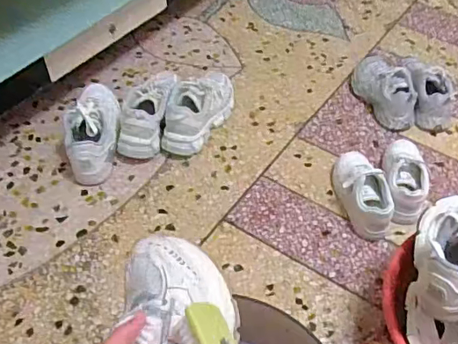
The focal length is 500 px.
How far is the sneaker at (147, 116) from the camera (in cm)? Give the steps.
Opposite edges: (160, 72), (138, 160)
Physical span across the line of sight ≈ 22.5 cm
Span in the image = √((160 - 138)² + (160 - 72)²) = 91 px
Depth = focal length × physical span / span in the image = 500 × 22.5 / 91 = 123.6 cm
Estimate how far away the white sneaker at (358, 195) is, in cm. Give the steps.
Opposite edges: (346, 152), (381, 238)
Physical span across the line of sight ≈ 20.3 cm
Span in the image = √((381 - 346)² + (238 - 152)²) = 93 px
Depth = focal length × physical span / span in the image = 500 × 20.3 / 93 = 109.1 cm
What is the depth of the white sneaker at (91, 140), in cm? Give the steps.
Opposite edges: (95, 82), (83, 185)
Physical span across the line of sight ≈ 24.4 cm
Span in the image = √((95 - 83)² + (185 - 82)²) = 104 px
Depth = focal length × physical span / span in the image = 500 × 24.4 / 104 = 117.3 cm
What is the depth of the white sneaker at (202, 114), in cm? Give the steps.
Opposite edges: (192, 78), (192, 155)
Physical span across the line of sight ≈ 19.2 cm
Span in the image = 155 - 78 = 77 px
Depth = focal length × physical span / span in the image = 500 × 19.2 / 77 = 124.7 cm
